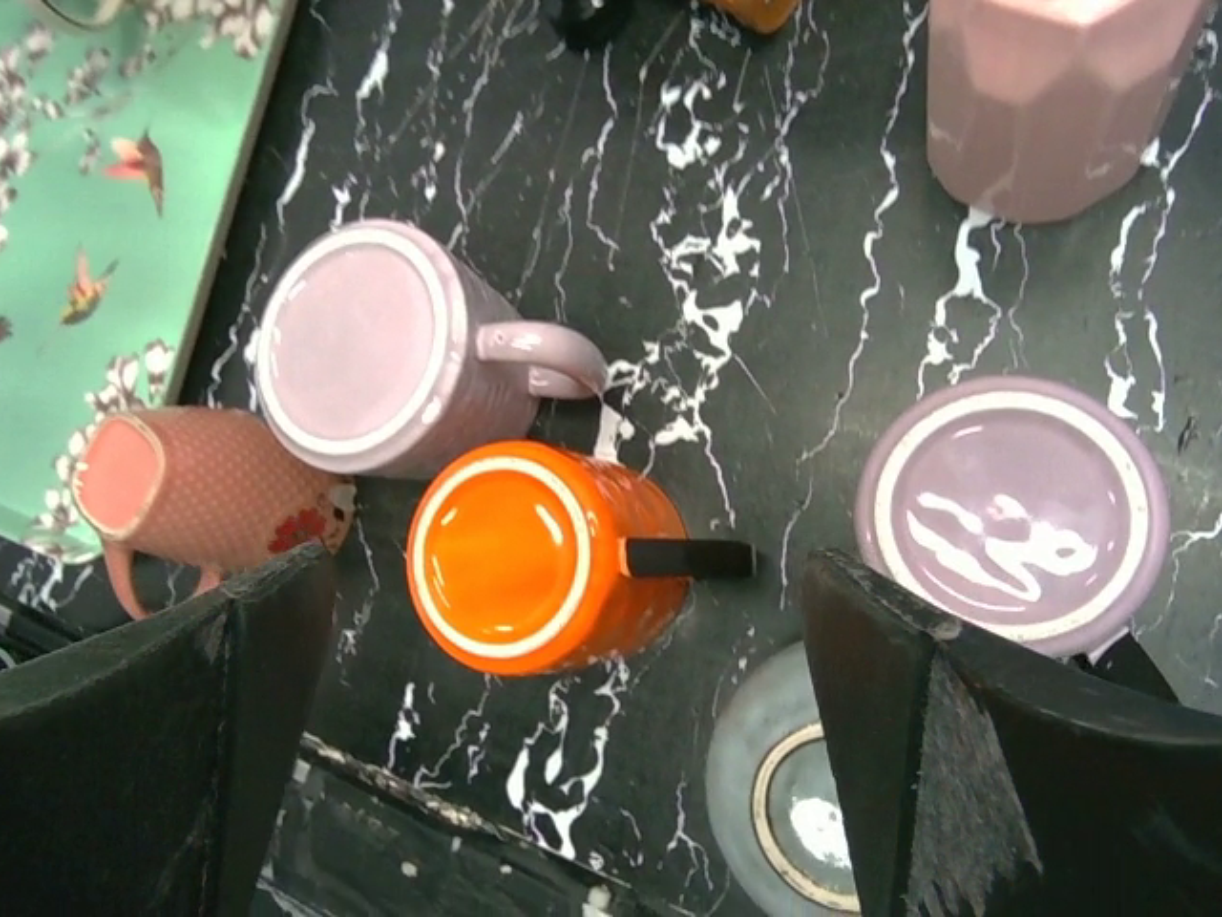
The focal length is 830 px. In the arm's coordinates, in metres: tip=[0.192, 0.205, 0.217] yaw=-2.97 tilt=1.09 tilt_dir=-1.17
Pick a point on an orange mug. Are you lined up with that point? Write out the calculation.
Orange mug: pixel (556, 562)
Where the gripper would land if lowered vertically: (783, 586)
Gap right in the picture ≈ -0.059 m
Gap up in the picture ≈ 0.008 m
Picture right, in the arm's axes = (cos(yaw), sin(yaw)) = (cos(-2.97), sin(-2.97)) = (-0.985, -0.171)
Picture up, in the arm's axes = (-sin(yaw), cos(yaw)) = (0.171, -0.985)
Move = gap right × picture right + gap up × picture up = -0.059 × (-0.985, -0.171) + 0.008 × (0.171, -0.985) = (0.059, 0.002) m
New position = tip + move = (0.192, 0.205) + (0.059, 0.002) = (0.251, 0.207) m
Distance to move = √(0.059² + 0.002²) = 0.059 m
Lined up (within 0.02 m)? 0.059 ≥ 0.02, so no
